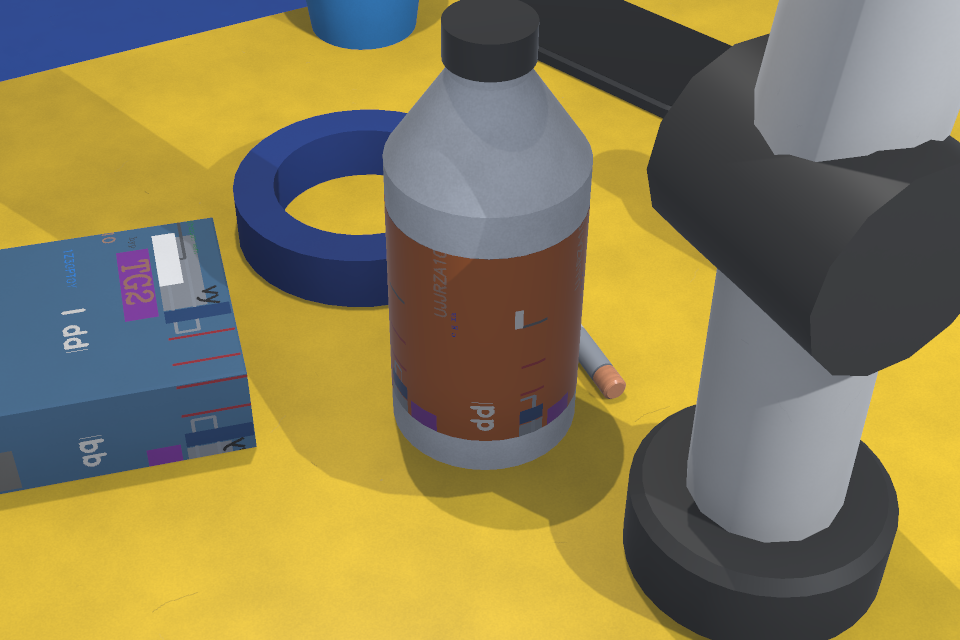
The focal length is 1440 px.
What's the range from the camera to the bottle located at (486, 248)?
Looks like 451mm.

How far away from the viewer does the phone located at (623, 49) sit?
Close to 725mm.

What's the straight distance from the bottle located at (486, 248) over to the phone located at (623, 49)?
~305mm

